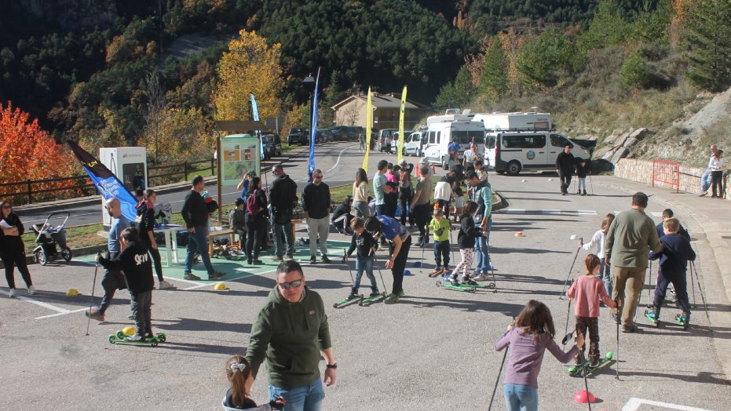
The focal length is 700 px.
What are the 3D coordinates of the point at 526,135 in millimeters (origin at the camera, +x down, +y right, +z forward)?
(-3414, 7816, 33788)

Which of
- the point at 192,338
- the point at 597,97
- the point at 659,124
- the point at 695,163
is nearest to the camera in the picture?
the point at 192,338

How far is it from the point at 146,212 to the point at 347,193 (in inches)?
614

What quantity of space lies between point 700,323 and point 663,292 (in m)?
0.85

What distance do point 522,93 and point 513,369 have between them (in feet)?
204

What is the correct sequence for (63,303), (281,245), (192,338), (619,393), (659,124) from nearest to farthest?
(619,393), (192,338), (63,303), (281,245), (659,124)

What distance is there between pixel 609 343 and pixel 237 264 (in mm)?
7510

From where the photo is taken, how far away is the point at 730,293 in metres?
10.9

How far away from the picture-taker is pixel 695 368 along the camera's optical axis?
7.76 m

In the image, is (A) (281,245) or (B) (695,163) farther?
(B) (695,163)

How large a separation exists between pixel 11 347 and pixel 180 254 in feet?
20.3

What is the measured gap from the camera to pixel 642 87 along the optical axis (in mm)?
44109

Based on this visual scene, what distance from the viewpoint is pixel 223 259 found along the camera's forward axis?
14.2m

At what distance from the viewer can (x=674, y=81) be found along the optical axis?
42.6 metres

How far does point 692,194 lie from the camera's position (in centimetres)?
2545

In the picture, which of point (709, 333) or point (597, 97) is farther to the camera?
point (597, 97)

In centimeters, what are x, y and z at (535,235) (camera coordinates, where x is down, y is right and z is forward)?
(73, 409, 1671)

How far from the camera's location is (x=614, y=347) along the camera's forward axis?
845cm

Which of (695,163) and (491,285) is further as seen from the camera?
(695,163)

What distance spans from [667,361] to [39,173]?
33635 mm

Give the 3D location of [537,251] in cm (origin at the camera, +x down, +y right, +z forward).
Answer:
(97, 364, 1473)

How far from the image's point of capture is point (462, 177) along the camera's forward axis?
58.9 ft

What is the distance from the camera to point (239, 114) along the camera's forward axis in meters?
51.5
